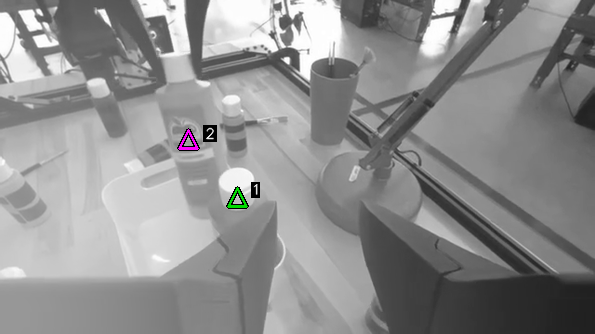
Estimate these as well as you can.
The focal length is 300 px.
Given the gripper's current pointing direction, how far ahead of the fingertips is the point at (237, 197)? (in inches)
4.2
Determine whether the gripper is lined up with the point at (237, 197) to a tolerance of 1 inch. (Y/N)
N
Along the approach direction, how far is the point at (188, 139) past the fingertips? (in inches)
6.5
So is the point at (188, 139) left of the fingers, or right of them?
left
